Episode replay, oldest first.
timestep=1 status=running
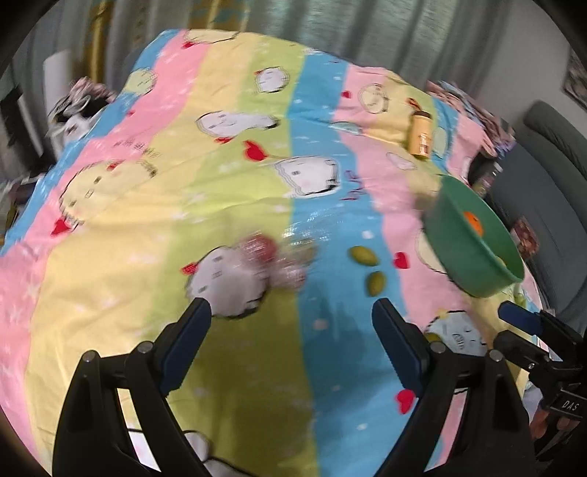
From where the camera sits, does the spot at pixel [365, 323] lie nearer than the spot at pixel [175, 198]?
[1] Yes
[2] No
1
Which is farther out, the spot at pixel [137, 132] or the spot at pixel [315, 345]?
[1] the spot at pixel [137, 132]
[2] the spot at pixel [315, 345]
1
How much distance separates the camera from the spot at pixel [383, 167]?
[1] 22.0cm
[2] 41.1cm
2
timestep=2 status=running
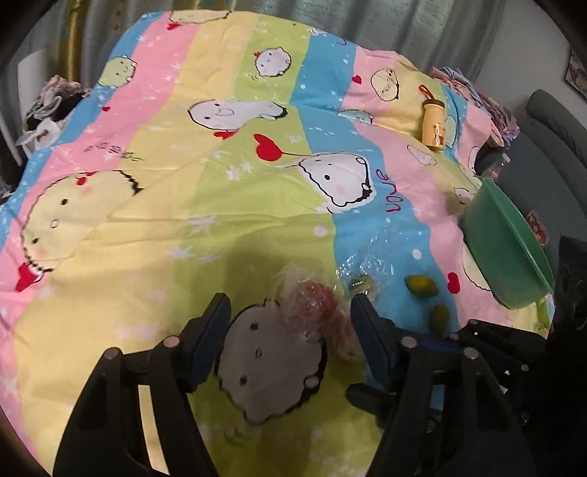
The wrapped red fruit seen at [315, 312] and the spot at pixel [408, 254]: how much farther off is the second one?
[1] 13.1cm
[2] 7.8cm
2
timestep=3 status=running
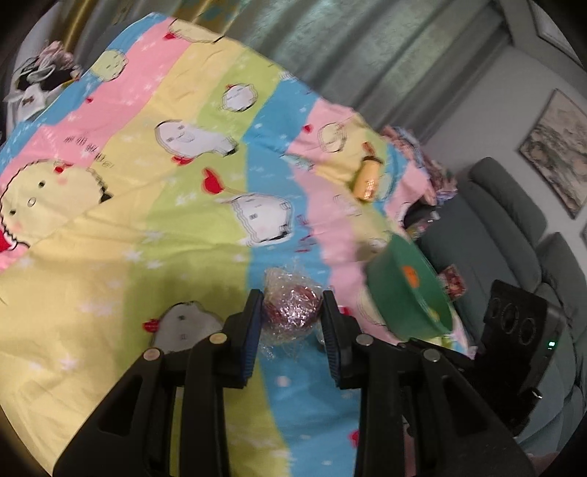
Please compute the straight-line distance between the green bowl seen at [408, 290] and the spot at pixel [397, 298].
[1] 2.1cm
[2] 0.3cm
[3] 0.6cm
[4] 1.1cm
1
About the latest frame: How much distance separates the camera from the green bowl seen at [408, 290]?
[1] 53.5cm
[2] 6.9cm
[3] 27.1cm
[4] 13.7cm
3
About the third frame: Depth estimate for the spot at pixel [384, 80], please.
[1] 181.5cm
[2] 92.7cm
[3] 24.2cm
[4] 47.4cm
2
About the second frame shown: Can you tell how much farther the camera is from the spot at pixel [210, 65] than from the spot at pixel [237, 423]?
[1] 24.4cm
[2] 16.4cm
1
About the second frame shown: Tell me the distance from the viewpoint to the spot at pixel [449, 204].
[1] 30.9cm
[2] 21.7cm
1
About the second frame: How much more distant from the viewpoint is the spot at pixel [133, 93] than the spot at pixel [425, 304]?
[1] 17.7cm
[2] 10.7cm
2
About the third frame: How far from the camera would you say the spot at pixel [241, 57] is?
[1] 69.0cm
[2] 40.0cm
2
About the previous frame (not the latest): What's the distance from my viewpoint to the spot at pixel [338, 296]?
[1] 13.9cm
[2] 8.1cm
1
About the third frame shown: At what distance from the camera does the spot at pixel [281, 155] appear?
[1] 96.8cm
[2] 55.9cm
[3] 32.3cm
2
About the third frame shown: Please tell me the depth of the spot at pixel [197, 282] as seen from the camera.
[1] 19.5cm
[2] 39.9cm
1
